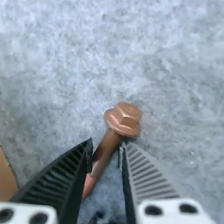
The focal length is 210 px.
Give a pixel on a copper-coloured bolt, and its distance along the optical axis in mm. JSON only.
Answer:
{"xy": [123, 119], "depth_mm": 106}

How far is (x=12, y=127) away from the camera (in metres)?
0.141

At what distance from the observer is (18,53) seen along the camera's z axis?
0.414 feet

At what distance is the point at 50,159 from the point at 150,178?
0.074 metres

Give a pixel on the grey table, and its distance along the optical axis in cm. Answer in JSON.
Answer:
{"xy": [180, 70], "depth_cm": 10.5}

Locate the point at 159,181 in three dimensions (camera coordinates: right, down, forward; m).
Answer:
(0.020, 0.029, 0.090)

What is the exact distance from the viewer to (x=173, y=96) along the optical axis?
10.9 centimetres

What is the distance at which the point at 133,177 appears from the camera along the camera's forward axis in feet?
0.308

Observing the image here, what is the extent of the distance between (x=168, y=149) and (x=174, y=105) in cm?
2.5

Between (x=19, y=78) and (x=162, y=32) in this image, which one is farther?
(x=19, y=78)

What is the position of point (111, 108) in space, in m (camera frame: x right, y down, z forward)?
(0.000, -0.002, 0.119)

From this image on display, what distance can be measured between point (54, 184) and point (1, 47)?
90mm

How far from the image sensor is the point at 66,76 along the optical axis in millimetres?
122

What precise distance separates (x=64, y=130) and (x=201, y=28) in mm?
92

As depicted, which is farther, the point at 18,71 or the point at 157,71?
the point at 18,71

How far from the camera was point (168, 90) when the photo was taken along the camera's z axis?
4.30 inches

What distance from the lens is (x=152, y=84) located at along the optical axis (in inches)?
4.35

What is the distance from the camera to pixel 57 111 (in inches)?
5.07
